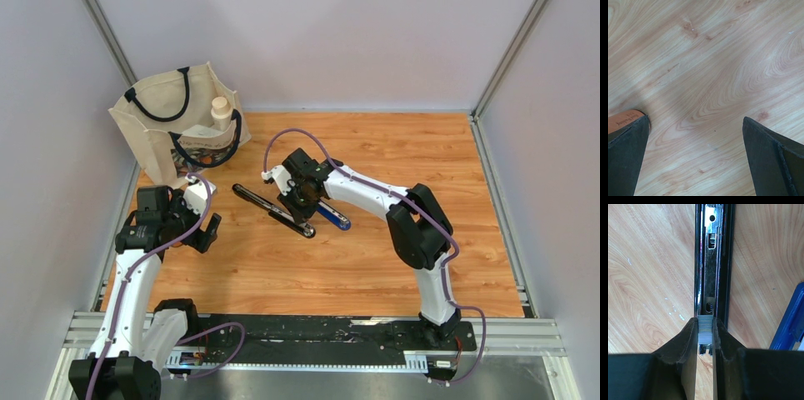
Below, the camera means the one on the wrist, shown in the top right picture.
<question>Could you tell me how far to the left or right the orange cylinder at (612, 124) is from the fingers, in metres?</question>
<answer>Left: 0.096 m.</answer>
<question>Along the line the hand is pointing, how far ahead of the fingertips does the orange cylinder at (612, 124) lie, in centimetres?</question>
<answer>About 2.4 cm.</answer>
